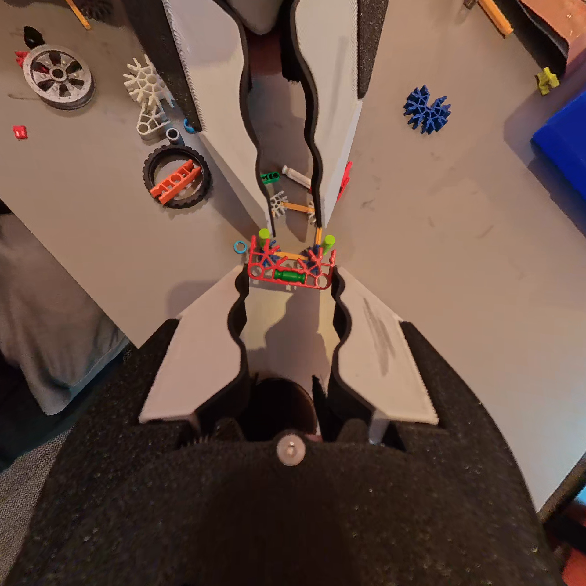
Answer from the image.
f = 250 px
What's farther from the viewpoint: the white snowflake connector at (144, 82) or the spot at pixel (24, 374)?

spot at pixel (24, 374)

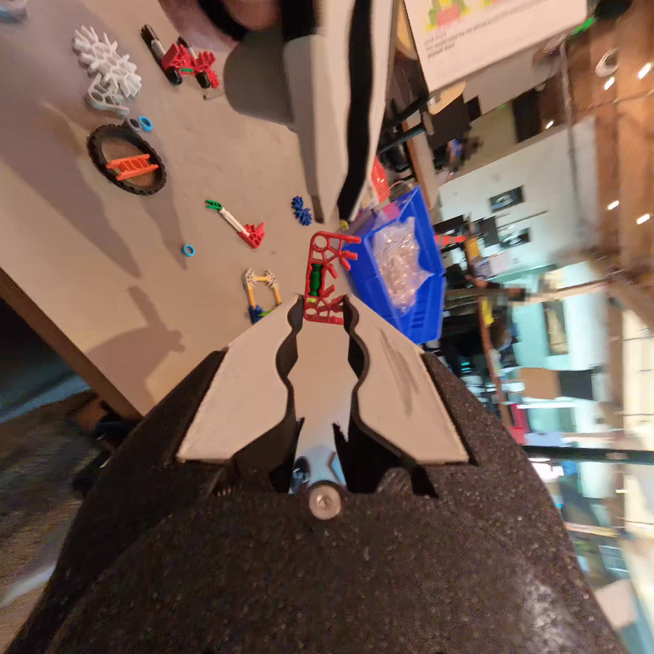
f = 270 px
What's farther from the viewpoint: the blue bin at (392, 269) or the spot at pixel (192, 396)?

blue bin at (392, 269)

